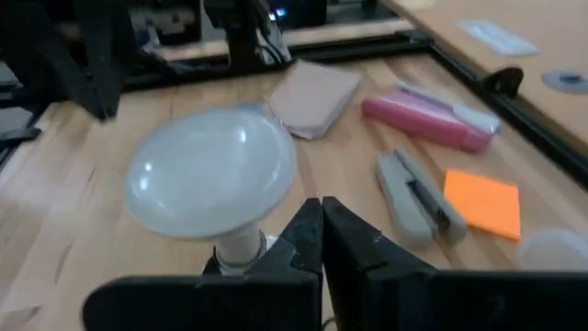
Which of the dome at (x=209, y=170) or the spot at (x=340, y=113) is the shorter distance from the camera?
Between the spot at (x=340, y=113) and the dome at (x=209, y=170), the nearer to the camera turns out to be the dome at (x=209, y=170).

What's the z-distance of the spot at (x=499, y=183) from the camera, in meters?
In camera coordinates, the spot at (x=499, y=183) has a depth of 0.340 m.

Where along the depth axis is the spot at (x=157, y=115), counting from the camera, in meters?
The z-distance from the camera to the spot at (x=157, y=115) is 0.478 m.

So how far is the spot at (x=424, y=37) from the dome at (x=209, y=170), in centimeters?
The real-world distance between the spot at (x=424, y=37) and the dome at (x=209, y=170) is approximately 59.7 cm.

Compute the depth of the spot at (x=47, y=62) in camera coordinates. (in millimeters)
From the lens, the spot at (x=47, y=62) is about 182 mm away.

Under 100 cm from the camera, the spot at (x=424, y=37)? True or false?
true

